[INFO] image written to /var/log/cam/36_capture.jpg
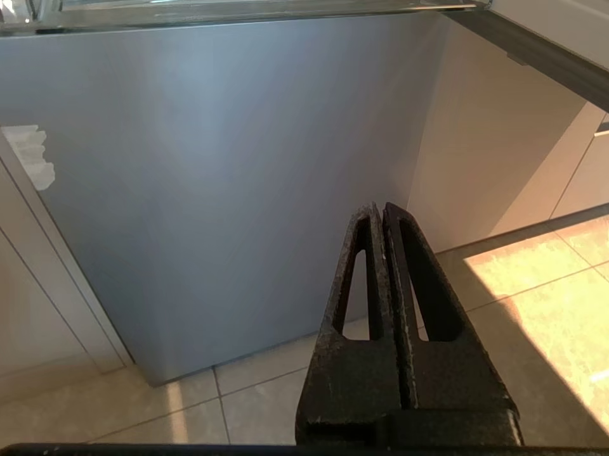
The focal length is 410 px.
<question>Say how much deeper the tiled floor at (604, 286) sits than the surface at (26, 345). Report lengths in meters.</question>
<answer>approx. 0.265 metres</answer>
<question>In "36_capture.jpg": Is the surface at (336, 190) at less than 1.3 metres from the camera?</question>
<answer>yep</answer>
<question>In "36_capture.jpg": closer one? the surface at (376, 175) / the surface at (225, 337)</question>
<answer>the surface at (376, 175)</answer>
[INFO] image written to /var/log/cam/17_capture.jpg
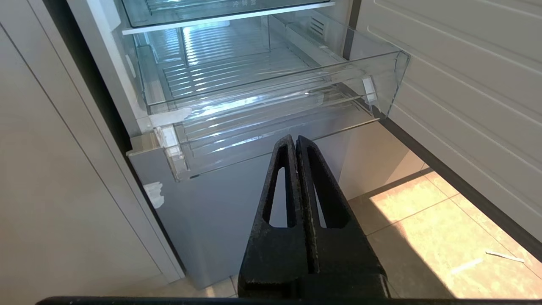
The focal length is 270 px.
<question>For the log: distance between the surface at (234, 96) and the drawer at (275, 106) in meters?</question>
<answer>approx. 0.083 metres</answer>
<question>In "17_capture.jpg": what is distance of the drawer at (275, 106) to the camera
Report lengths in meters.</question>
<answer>approx. 0.462 metres</answer>
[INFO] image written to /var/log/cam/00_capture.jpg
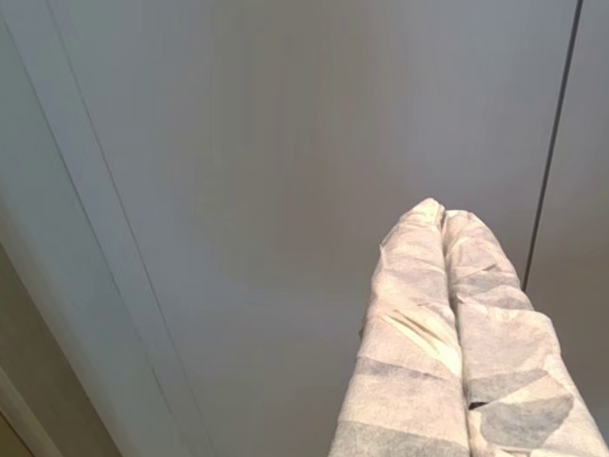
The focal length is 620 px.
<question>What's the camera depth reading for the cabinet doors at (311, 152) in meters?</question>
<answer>approx. 0.620 metres</answer>
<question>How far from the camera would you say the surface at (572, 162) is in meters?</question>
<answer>approx. 0.558 metres</answer>
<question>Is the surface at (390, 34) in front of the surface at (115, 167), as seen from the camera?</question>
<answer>yep</answer>
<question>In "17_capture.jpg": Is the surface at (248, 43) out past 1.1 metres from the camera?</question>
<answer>nope</answer>
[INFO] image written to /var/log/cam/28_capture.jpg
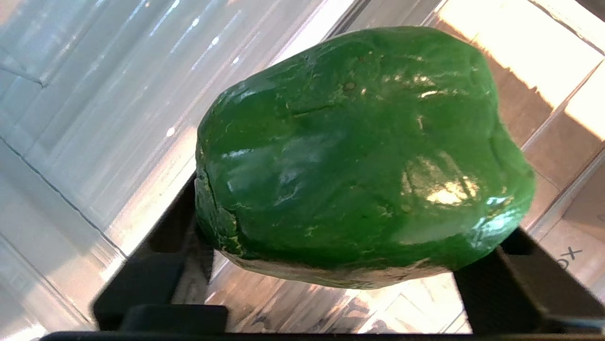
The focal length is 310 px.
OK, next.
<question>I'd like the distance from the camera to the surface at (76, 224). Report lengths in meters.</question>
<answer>approx. 0.253 metres</answer>
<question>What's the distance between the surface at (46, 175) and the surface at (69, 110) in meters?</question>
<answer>approx. 0.060 metres</answer>
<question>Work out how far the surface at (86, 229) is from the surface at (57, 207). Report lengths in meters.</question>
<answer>approx. 0.031 metres</answer>
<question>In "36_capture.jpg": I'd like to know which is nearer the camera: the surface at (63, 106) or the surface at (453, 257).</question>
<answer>the surface at (63, 106)</answer>
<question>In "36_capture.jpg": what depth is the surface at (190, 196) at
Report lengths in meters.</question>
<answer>approx. 0.683 metres</answer>
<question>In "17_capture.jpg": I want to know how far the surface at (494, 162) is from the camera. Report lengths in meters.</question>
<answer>approx. 0.415 metres</answer>
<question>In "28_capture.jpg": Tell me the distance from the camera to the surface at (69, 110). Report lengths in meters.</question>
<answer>approx. 0.270 metres</answer>
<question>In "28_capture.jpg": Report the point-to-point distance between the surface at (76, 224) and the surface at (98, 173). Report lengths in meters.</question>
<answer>approx. 0.045 metres</answer>
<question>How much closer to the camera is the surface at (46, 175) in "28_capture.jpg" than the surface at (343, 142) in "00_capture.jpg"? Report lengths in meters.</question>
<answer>0.342 metres</answer>
